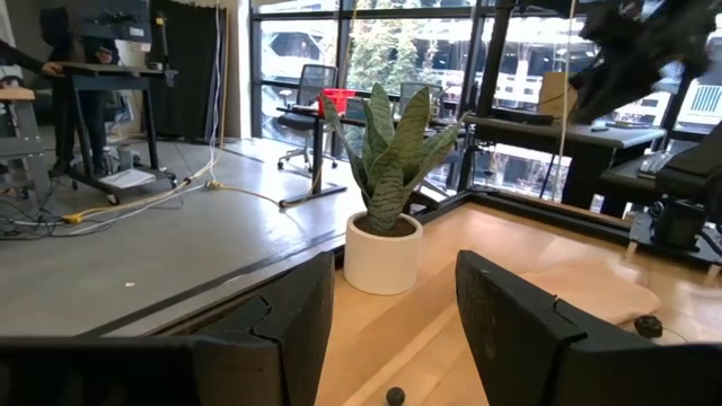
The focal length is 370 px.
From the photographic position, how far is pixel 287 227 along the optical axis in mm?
2633

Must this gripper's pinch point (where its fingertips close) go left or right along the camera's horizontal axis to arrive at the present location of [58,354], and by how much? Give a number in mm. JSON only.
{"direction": "left", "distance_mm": 40}

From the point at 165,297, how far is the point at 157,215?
1.079 metres

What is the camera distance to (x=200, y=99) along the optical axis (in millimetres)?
4137

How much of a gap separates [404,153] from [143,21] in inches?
123.31

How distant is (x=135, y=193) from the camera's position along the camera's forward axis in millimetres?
2961

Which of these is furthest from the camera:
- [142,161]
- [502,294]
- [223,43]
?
[223,43]

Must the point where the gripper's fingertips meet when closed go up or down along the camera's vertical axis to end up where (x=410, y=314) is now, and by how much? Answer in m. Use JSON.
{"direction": "down", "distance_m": 0.104}

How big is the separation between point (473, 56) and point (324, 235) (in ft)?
7.037

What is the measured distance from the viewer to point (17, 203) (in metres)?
2.520

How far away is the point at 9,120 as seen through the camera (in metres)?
2.204

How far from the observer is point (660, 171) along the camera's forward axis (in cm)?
61.0

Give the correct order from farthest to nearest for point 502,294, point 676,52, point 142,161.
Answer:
point 142,161 → point 676,52 → point 502,294

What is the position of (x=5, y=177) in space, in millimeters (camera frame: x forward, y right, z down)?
(2419, -2405, -194)

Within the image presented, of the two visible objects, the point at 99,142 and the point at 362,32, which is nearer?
the point at 99,142

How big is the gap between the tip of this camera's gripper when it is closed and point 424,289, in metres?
0.379

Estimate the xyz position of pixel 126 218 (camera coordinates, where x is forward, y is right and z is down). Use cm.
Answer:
(253.6, -166.5, 8.2)

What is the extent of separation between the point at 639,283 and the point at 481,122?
73.0 cm

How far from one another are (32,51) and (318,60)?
252.4 centimetres

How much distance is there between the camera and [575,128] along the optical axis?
3.446ft

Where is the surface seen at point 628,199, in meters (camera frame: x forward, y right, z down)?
(0.899, 0.658, -0.019)

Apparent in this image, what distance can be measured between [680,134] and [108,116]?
4107 mm

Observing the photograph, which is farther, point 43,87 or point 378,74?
point 378,74

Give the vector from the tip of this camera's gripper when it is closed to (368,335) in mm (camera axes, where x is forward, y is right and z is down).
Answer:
(269, -6, 115)

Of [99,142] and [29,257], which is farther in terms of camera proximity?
[99,142]

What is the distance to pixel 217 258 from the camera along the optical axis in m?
2.120

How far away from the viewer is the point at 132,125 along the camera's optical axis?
3.616 meters
